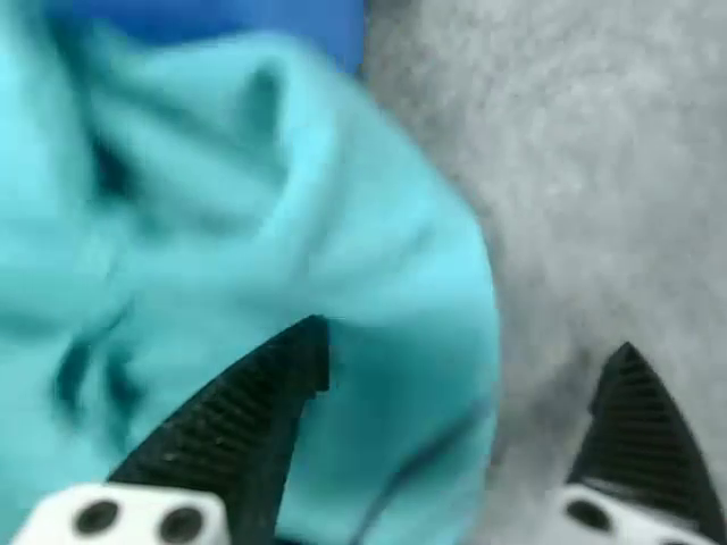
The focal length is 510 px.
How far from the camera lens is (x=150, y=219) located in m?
0.113

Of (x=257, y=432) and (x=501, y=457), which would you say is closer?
(x=257, y=432)

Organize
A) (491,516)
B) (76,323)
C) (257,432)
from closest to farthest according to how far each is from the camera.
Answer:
(257,432) < (76,323) < (491,516)

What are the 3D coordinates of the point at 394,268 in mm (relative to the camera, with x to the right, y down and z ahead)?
(8, 0, 115)

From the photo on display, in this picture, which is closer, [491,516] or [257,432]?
[257,432]

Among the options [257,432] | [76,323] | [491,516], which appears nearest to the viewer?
[257,432]

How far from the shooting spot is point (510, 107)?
0.106 m

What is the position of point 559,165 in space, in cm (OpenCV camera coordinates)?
(4.3, -2.2, 11.0)

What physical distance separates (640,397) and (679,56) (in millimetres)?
67

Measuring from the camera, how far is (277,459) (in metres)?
0.098

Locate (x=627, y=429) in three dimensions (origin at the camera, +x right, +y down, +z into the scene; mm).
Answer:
(46, 28, 89)

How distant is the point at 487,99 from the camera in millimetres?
106

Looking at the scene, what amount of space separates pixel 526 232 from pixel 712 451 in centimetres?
8.1

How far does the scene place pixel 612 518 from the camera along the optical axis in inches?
2.77

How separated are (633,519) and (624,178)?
7.0 centimetres

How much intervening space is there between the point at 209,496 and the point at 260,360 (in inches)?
1.37

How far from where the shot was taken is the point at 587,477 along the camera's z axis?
0.080 metres

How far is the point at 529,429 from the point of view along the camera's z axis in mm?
134

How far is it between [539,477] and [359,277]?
7.7 cm

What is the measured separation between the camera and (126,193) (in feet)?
0.364

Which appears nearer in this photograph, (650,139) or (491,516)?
(650,139)

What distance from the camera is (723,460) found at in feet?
0.445
